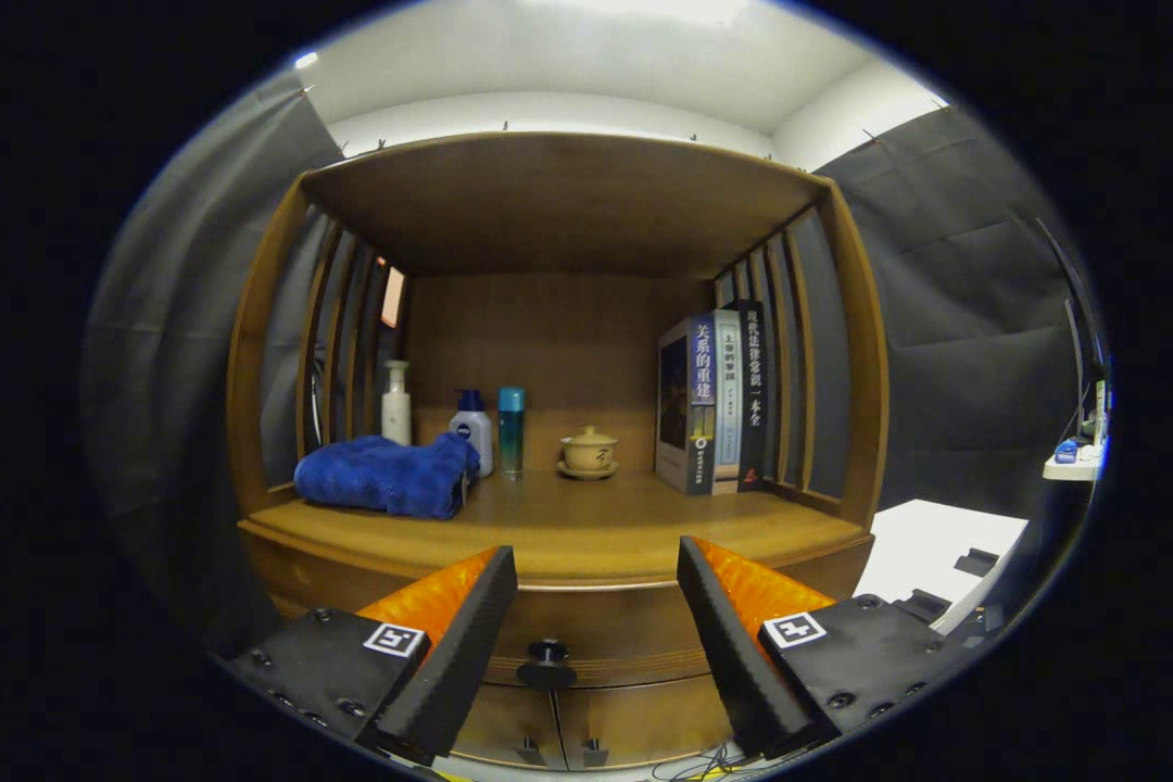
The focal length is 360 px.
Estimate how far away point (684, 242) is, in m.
0.435
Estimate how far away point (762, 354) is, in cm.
40.4
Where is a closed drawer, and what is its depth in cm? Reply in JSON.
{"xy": [595, 630], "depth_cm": 20.0}
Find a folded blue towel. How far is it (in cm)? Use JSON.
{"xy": [387, 475], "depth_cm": 26.9}
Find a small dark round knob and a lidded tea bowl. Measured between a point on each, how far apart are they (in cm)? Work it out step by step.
Small dark round knob: pixel (546, 655), depth ≈ 19.3 cm
Lidded tea bowl: pixel (589, 450), depth ≈ 48.0 cm
Gap in the image plane ≈ 14.0 cm
Depth gap = 48.0 - 19.3 = 28.7 cm
Straight-line distance = sqrt(gap in the image plane^2 + depth gap^2) = sqrt(14.0^2 + 28.7^2) = 31.9 cm
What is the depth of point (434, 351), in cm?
54.0
